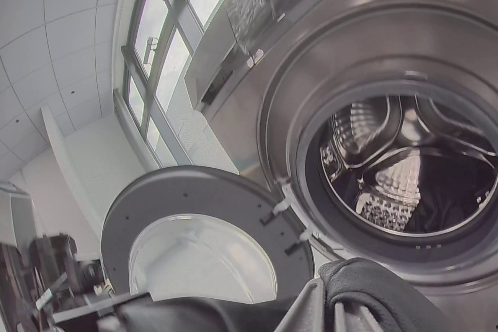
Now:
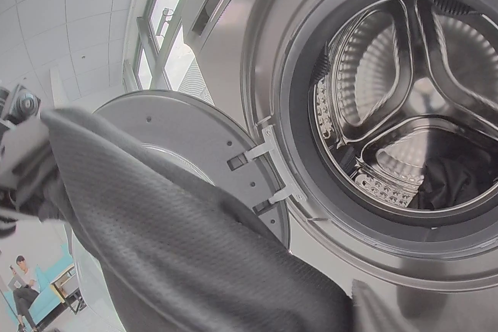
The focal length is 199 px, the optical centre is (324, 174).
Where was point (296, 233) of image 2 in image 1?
[319, 262]
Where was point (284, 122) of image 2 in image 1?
[303, 185]
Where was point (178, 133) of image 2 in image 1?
[214, 203]
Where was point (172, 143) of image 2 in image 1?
[210, 211]
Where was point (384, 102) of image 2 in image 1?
[378, 133]
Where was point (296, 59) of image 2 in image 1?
[309, 142]
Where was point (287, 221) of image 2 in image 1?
[311, 255]
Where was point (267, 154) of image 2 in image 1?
[289, 207]
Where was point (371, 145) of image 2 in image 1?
[370, 169]
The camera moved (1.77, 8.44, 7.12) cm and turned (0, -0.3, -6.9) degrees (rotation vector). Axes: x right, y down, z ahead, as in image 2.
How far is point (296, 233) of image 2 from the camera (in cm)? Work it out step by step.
Same point in image 1: (319, 262)
Lens distortion: small
With the camera's turn undone = (319, 262) rotated by (0, 0.3, 6.9) degrees = (310, 261)
Shift in y = 261 - 233 = 28 px
Pixels from centre = 261 - 174 = 87 px
Depth = (focal length · move down - pixels from centre · move ahead) / shift = (199 · 8.44 - 87 · 7.12) / 28 = (1679.56 - 619.44) / 28 = 1060.12 / 28 = 37.9 cm
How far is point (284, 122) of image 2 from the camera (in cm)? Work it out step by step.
Same point in image 1: (303, 185)
Lens distortion: small
With the camera's turn undone = (303, 185) rotated by (0, 0.3, 6.9) degrees = (303, 182)
Shift in y = 182 - 122 = 60 px
Pixels from centre = 182 - 174 = 8 px
Depth = (focal length · move down - pixels from centre · move ahead) / shift = (199 · 8.44 - 8 · 7.12) / 60 = (1679.56 - 56.96) / 60 = 1622.6 / 60 = 27.0 cm
